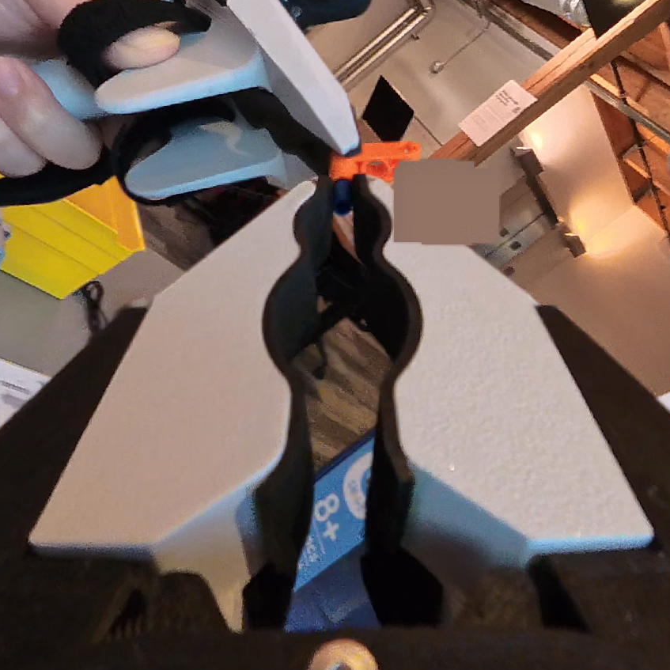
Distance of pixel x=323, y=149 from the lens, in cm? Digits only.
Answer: 16.9
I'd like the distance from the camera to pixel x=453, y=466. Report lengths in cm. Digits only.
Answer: 7.4
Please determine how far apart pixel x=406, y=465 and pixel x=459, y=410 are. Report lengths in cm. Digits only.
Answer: 1.1
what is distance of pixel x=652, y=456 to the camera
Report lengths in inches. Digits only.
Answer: 2.9
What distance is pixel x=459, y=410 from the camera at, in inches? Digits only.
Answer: 3.2
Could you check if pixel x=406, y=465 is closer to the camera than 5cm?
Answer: no
